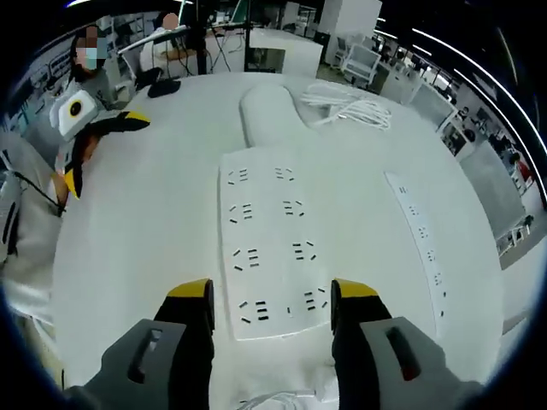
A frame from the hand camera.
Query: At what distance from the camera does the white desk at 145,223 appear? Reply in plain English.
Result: Close to 179 millimetres.
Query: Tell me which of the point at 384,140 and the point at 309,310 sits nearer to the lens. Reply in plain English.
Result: Pretty sure it's the point at 309,310.
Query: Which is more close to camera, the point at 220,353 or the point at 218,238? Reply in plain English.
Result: Closer: the point at 220,353
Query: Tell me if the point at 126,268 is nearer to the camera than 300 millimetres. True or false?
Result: true
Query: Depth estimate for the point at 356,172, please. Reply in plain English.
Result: Somewhere near 266 millimetres.
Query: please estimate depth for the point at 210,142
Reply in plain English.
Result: About 263 millimetres from the camera.
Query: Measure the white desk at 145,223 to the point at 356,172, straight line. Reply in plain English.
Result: About 310 millimetres, straight-line.
